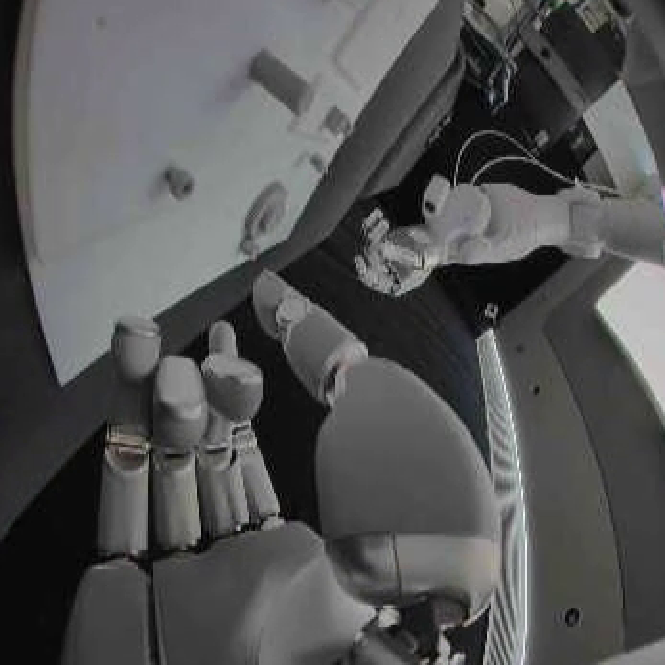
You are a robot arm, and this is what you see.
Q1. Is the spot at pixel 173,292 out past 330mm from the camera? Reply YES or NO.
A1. NO

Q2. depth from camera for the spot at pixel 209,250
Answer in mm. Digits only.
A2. 233

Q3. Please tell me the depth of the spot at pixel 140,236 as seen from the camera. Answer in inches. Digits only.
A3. 5.0

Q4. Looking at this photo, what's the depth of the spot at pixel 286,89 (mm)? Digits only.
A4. 119

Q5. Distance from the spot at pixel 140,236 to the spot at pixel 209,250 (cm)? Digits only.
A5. 10.6

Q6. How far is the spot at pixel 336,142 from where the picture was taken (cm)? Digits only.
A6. 33.0

